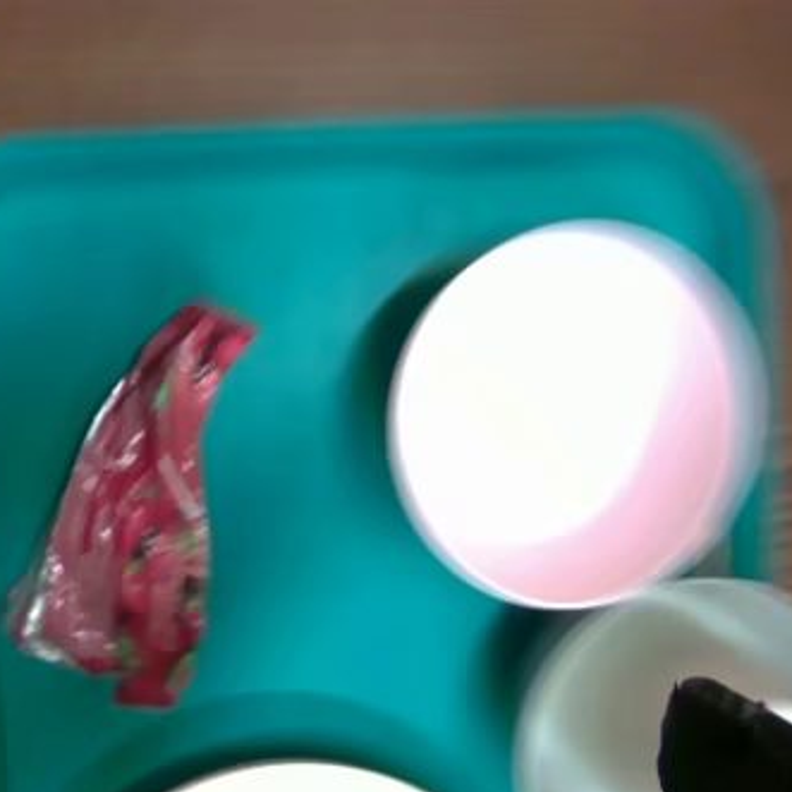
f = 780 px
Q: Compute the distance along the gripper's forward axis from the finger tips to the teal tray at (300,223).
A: Roughly 8.2 in
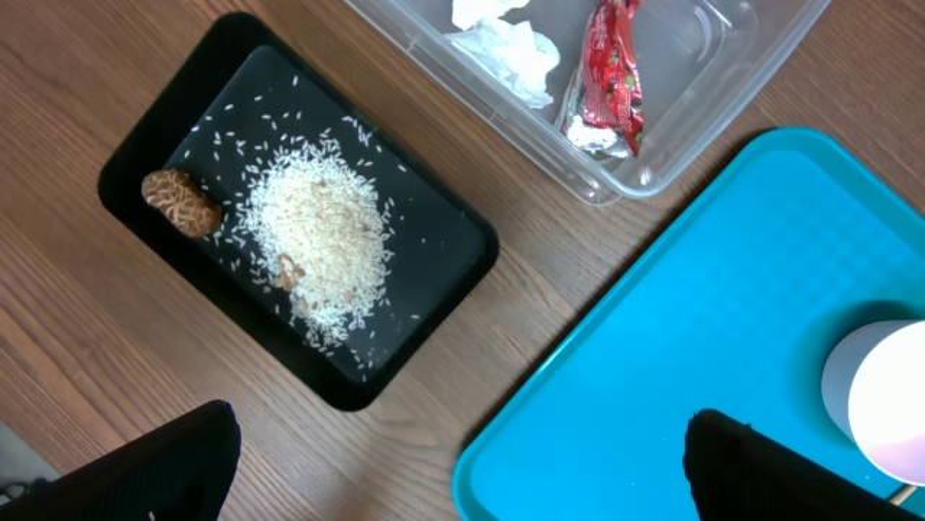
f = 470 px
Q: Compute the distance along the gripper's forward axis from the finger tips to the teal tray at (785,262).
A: Roughly 10.4 in
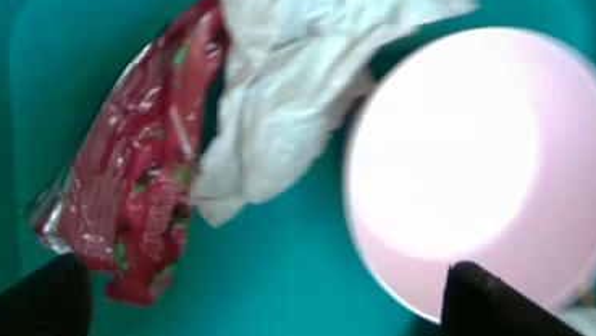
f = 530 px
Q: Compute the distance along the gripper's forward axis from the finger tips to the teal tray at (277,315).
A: Roughly 4.2 in
